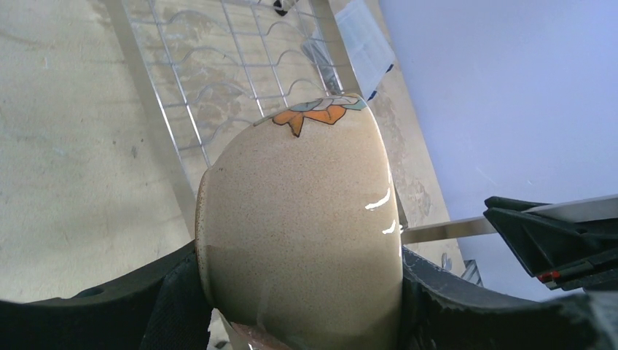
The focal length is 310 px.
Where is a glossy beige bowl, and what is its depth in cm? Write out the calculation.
Pixel: (299, 242)
Opposite edges: (196, 232), (397, 220)
Size in the image = √((397 − 196)² + (232 − 220)²) = 201 px
True size ≈ 6.2 cm
Distance = focal length × true size ÷ size in the image = 310 × 6.2 ÷ 201 = 9.6 cm
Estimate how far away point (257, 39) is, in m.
0.427
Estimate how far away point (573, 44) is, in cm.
55.9
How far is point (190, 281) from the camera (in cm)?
10.4
